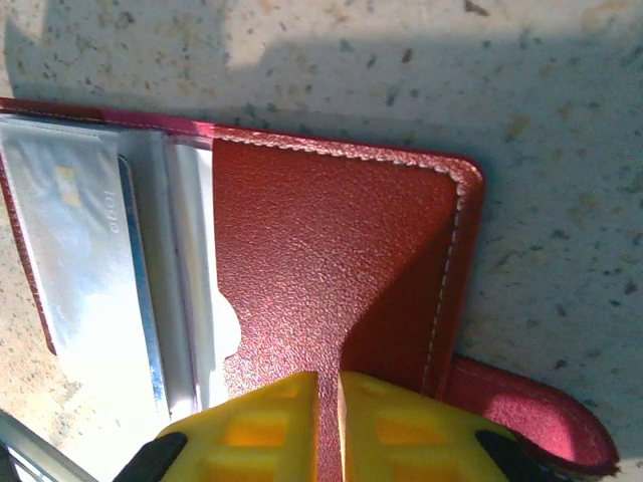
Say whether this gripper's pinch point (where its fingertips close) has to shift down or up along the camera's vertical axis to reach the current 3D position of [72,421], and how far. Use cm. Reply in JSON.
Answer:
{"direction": "down", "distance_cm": 5.9}

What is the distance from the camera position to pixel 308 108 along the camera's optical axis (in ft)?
0.262

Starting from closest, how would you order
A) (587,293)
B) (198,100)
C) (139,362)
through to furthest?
(587,293) → (198,100) → (139,362)

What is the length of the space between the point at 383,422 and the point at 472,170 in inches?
1.82

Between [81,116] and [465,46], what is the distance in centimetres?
10.6

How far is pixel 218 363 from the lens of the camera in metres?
0.114

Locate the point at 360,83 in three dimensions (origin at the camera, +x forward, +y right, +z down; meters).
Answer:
(0.073, 0.007, -0.030)

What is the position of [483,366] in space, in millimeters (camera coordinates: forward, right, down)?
(79, 32, 24)

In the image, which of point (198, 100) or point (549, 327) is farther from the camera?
point (198, 100)

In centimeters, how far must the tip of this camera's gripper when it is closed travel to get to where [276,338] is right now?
1.8

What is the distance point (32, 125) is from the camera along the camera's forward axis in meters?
0.106

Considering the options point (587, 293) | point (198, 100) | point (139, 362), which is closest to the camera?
point (587, 293)

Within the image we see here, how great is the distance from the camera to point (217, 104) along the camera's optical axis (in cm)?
9.0

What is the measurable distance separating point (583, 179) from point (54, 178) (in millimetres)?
124

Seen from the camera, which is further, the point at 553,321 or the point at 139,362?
the point at 139,362

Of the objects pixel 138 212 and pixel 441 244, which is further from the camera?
pixel 138 212

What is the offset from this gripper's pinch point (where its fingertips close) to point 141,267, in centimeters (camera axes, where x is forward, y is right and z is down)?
(1.0, -4.9, -2.9)

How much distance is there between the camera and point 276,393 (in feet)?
0.256

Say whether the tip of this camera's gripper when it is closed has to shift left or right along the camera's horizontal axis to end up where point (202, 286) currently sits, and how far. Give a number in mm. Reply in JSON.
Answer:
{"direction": "left", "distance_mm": 34}

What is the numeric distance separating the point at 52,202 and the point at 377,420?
0.350 ft

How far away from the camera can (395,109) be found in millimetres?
72

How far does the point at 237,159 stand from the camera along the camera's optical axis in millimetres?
86

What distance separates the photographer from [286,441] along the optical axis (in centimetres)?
6.1

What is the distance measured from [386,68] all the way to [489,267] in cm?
4.1

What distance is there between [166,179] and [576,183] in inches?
3.45

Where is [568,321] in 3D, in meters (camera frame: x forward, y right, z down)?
(0.070, 0.044, 0.014)

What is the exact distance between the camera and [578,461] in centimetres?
7.5
